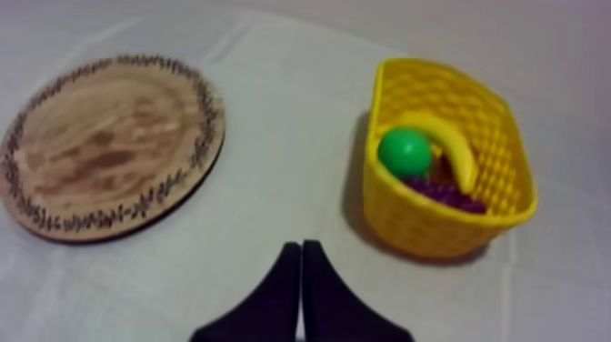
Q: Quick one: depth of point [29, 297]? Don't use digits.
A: Two hundred thirty millimetres.
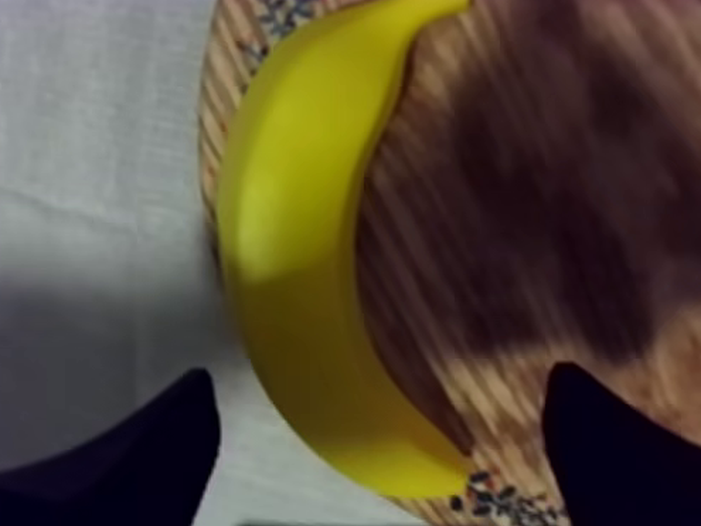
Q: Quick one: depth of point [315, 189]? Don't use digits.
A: One hundred fourteen millimetres.
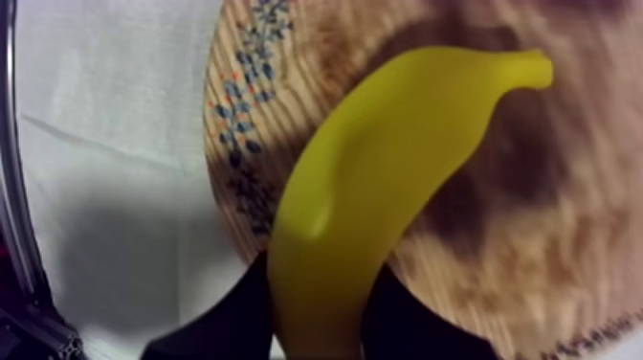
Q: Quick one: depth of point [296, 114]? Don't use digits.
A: One hundred forty-seven millimetres.
